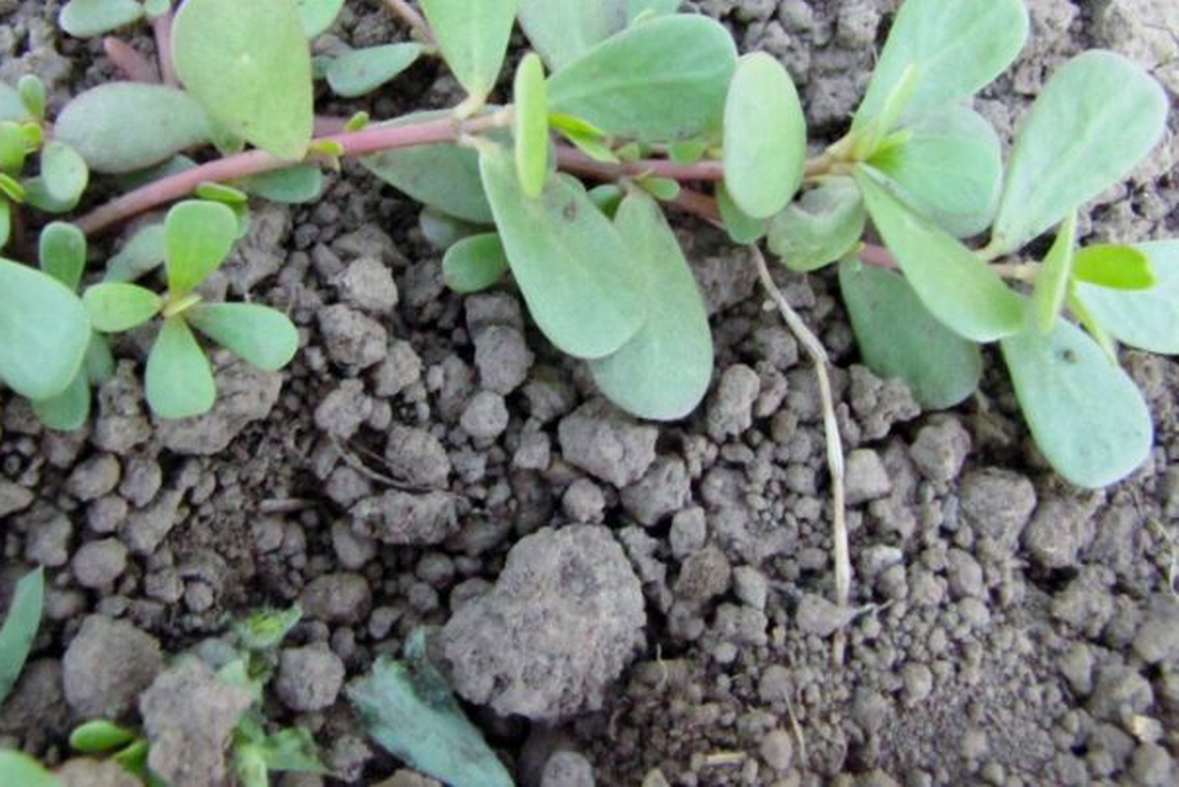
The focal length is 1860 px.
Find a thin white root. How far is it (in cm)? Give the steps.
Position in the image: (832, 426)
Endpoints: (758, 247), (848, 606)
Span in pixels = √((848 − 758)² + (606 − 247)²) = 370 px
Actual span ≈ 3.5 cm
Depth = focal length × actual span ÷ span in pixels = 1860 × 3.5 ÷ 370 = 17.6 cm
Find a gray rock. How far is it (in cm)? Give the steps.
Position in the image: (549, 627)
Endpoints: (469, 700), (625, 555)
Span in pixels = √((625 − 469)² + (700 − 555)²) = 213 px
Actual span ≈ 1.8 cm
Depth = focal length × actual span ÷ span in pixels = 1860 × 1.8 ÷ 213 = 15.7 cm
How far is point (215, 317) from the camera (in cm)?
16.1
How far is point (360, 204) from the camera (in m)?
0.179
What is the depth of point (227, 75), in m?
0.154
